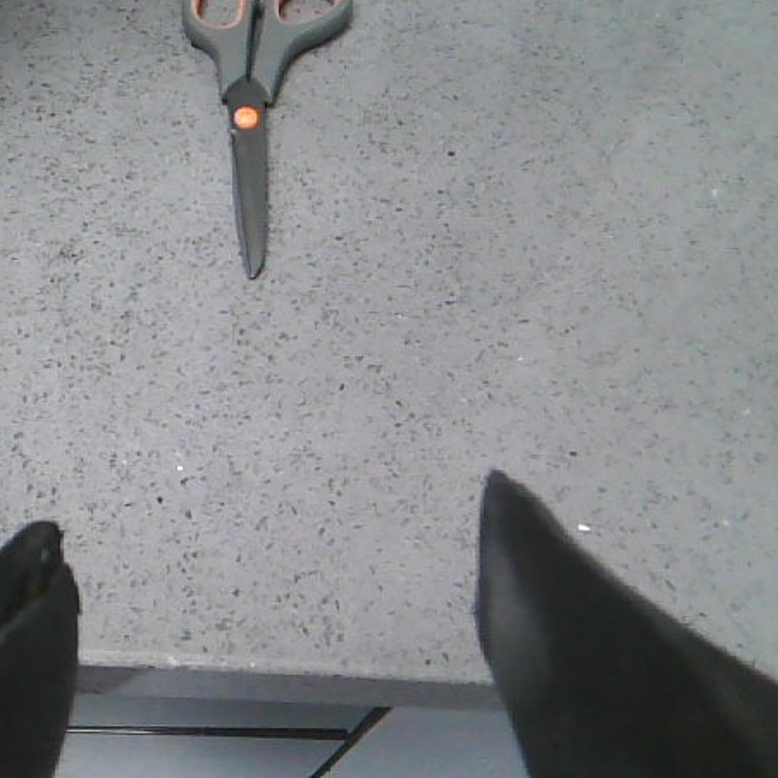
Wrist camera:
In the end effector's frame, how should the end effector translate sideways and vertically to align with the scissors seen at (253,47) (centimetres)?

1.0 cm left; 6.2 cm up

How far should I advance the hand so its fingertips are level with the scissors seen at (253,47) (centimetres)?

31.0 cm

